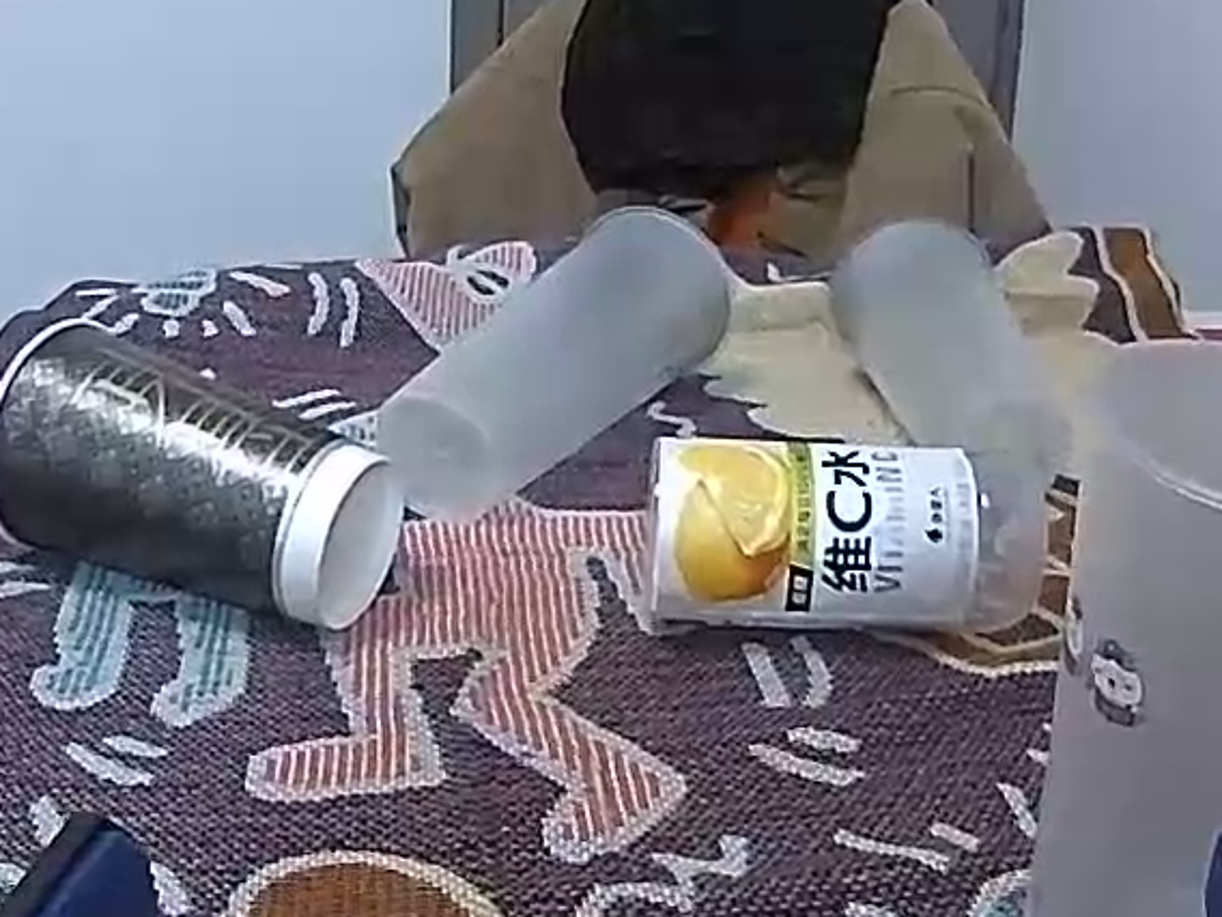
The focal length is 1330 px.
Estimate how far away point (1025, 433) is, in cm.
52.1
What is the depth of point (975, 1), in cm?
197.1
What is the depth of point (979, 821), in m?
0.36
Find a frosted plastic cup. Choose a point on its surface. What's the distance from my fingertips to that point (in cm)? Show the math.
Where the fingertips would meet: at (674, 797), depth ≈ 13.1 cm
Frosted plastic cup: at (573, 349), depth ≈ 55.5 cm
Ahead = object depth - fingertip depth = 55.5 - 13.1 = 42.4 cm
Right of the fingertips ≈ -4.3 cm
Down from the fingertips ≈ -7.7 cm
Total distance = √(ahead² + right² + down²) = √(42.4² + (-4.3)² + (-7.7)²) = 43.3 cm
